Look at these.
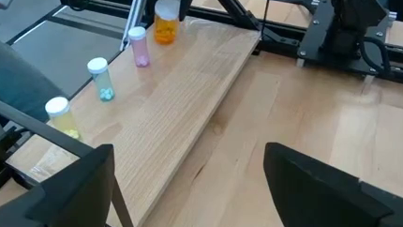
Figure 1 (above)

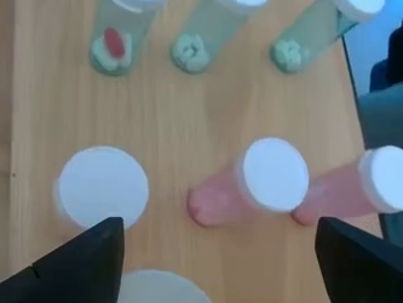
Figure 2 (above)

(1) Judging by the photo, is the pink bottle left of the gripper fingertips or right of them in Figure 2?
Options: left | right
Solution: right
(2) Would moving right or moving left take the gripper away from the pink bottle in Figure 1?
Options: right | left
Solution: right
